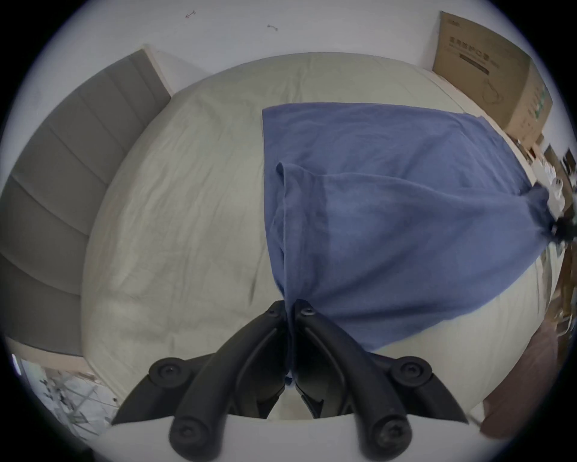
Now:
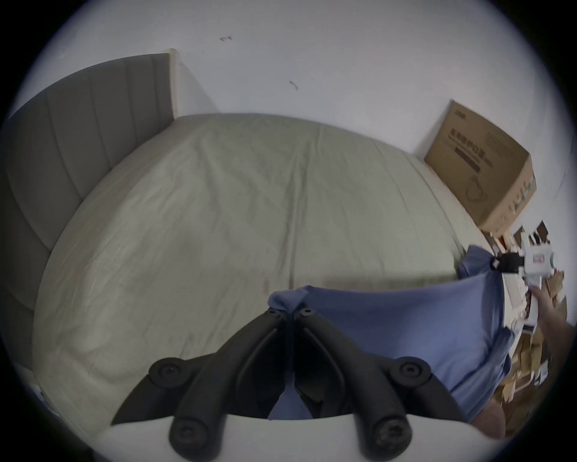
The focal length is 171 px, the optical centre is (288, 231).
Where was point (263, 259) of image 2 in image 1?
[265, 143]
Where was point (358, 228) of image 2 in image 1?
[358, 109]
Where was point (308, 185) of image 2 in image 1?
[302, 91]
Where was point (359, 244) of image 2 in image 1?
[361, 119]
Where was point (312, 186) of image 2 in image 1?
[306, 90]
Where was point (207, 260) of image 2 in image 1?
[217, 159]
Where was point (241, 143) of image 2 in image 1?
[236, 84]
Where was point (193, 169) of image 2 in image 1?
[197, 114]
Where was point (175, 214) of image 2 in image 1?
[187, 145]
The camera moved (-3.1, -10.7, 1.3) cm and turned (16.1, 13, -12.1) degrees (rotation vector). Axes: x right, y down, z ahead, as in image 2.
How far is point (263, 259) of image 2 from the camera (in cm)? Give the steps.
In image 1: (265, 143)
Lens distortion: too large to triangulate
Depth by eye ≈ 22.3 cm
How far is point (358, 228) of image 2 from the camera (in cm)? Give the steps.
In image 1: (358, 109)
Lens distortion: too large to triangulate
Depth by eye ≈ 29.1 cm
